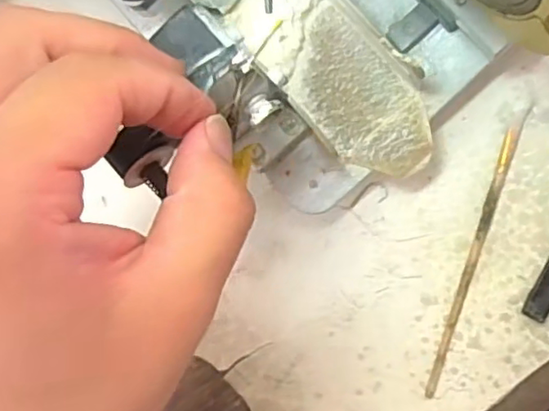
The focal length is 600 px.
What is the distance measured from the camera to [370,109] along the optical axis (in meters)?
0.29

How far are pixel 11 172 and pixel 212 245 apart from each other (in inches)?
2.13

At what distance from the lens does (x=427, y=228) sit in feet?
1.00

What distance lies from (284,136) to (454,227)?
9.8 centimetres

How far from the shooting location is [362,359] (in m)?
0.31

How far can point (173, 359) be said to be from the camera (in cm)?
15.9

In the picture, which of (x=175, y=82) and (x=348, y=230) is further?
(x=348, y=230)

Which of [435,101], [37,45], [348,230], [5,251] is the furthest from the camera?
[348,230]

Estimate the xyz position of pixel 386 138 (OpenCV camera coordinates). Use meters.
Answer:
(0.054, -0.032, 0.284)

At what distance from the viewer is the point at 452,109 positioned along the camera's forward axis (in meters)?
0.30

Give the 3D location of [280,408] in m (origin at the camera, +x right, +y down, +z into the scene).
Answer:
(0.004, 0.105, 0.320)

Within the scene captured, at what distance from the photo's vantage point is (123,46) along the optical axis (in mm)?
170

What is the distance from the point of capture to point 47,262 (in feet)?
0.44

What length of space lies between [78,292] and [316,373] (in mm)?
198

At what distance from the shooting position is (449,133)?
0.30 meters

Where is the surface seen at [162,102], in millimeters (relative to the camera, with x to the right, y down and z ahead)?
(-29, -27, 161)

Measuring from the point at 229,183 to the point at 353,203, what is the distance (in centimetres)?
15.6

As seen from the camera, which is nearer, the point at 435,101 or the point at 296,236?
the point at 435,101

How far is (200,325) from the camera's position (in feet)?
0.54

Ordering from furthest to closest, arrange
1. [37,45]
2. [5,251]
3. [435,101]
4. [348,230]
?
[348,230] > [435,101] > [37,45] > [5,251]

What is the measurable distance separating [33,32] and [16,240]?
5.7cm

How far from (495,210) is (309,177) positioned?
9.6 cm

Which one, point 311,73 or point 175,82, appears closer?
point 175,82
